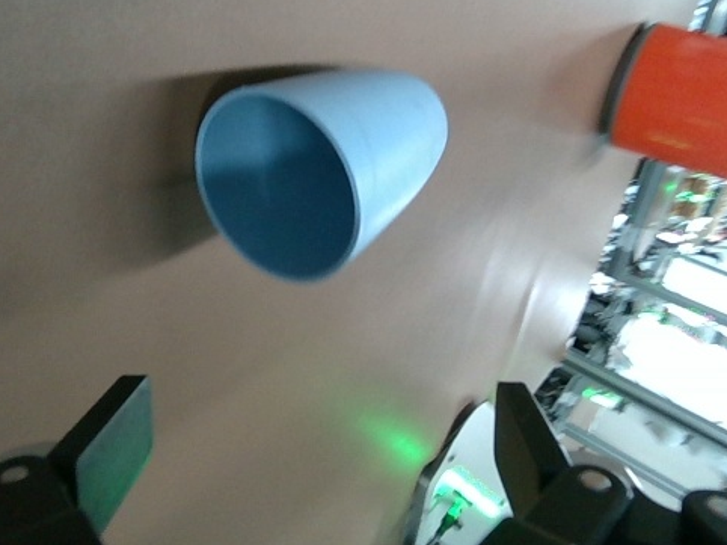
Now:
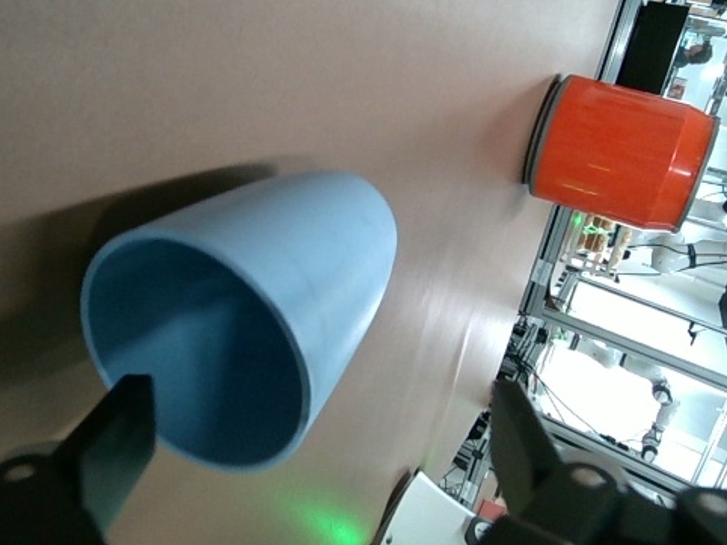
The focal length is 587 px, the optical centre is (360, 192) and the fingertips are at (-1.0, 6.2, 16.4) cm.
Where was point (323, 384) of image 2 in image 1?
[375, 220]
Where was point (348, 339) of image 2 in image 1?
[396, 204]
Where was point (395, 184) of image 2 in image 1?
[460, 108]
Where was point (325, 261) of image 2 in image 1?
[382, 129]
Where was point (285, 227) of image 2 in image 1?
[352, 98]
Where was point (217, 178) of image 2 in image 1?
[303, 67]
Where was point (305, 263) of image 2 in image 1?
[366, 125]
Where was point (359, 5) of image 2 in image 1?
out of view
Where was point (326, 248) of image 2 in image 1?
[384, 119]
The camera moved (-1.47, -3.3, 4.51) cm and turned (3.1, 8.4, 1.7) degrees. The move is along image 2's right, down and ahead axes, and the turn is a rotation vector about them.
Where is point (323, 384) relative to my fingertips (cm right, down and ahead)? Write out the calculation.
Same point in image 1: (375, 220)
Lens distortion: small
Without the rotation = (375, 220) rotated by (-3.1, -8.4, -1.7) degrees = (290, 253)
Parallax in y = 253 - 384 = -131 px
Pixels from centre = 253 - 192 = 61 px
Depth = (focal length * move down - pixels from centre * move ahead) / parallax = (587 * (-3.3) - 61 * 4.51) / (-131) = (-1937.1 - 275.11) / (-131) = -2212.21 / (-131) = 16.9 cm
Right of the camera = (x - centre x) * depth / focal length = (323 - 360) * 16.9 / 587 = -1.1 cm
Down from the camera = (y - centre y) * depth / focal length = (384 - 192) * 16.9 / 587 = 5.5 cm
From the fingertips = (right, down, depth) - fingertips = (-1.1, 5.5, 16.9) - (-1.0, 6.2, 16.4) = (-0.1, -0.7, 0.5) cm
Between the fingers? maybe
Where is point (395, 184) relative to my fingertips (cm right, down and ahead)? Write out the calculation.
Same point in image 1: (460, 108)
Lens distortion: small
Without the rotation = (460, 108) rotated by (-3.1, -8.4, -1.7) degrees = (371, 140)
Parallax in y = 140 - 184 = -44 px
Pixels from centre = 140 - 192 = -52 px
Depth = (focal length * move down - pixels from centre * move ahead) / parallax = (587 * (-3.3) - (-52) * 4.51) / (-44) = (-1937.1 - (-234.52)) / (-44) = -1702.58 / (-44) = 38.7 cm
Right of the camera = (x - centre x) * depth / focal length = (395 - 360) * 38.7 / 587 = 2.3 cm
Down from the camera = (y - centre y) * depth / focal length = (184 - 192) * 38.7 / 587 = -0.5 cm
From the fingertips = (right, down, depth) - fingertips = (2.3, -0.5, 38.7) - (-1.0, 6.2, 16.4) = (3.3, -6.7, 22.3) cm
Between the fingers? no
